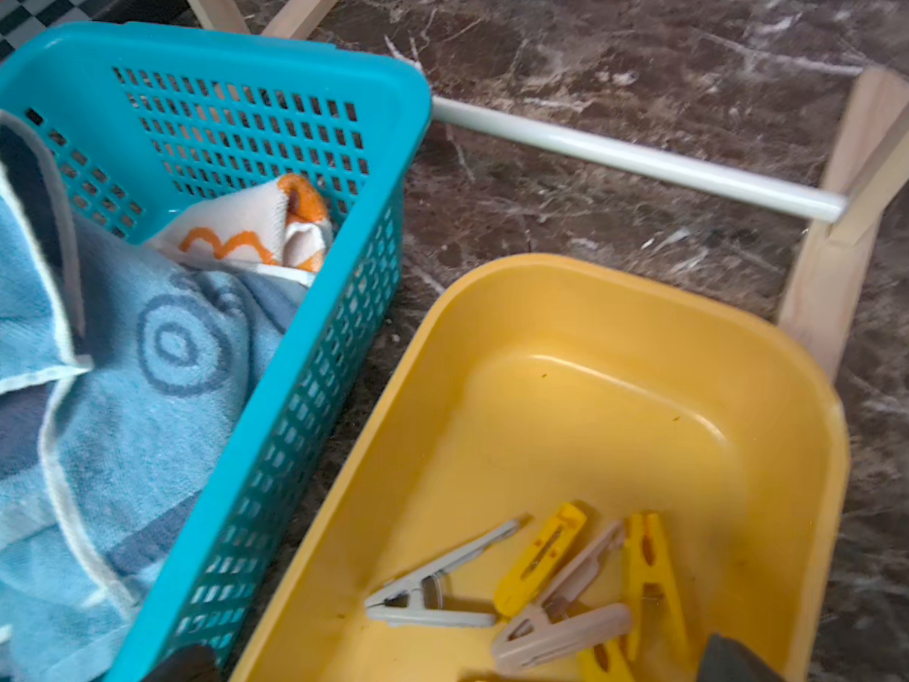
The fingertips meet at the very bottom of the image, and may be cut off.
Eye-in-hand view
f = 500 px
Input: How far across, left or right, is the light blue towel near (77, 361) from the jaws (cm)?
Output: 14.6 cm left
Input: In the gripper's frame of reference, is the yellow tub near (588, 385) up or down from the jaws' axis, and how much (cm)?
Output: 2.6 cm down
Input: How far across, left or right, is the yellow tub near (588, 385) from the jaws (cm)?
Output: 6.7 cm right
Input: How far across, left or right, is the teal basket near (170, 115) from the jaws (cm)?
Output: 16.4 cm left
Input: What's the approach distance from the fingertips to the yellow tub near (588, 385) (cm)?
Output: 16.2 cm
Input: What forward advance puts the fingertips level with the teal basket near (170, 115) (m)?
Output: 0.259 m
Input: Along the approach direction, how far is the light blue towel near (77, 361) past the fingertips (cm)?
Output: 11.3 cm
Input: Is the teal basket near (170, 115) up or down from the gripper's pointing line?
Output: up
